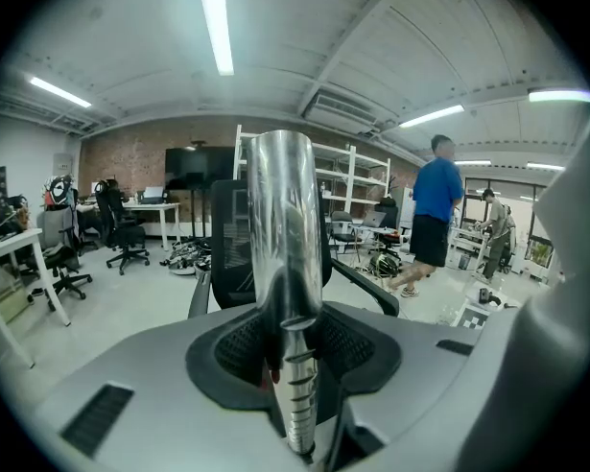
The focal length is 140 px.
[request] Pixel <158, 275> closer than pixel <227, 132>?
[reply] Yep.
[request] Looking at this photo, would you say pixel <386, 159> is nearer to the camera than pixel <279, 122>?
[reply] Nope.
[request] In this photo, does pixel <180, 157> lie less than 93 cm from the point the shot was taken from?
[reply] Nope.
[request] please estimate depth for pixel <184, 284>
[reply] The depth is 136 cm.
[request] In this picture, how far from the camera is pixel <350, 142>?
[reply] I'd say 317 cm.
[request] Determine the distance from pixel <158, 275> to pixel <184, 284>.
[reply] Around 45 cm.
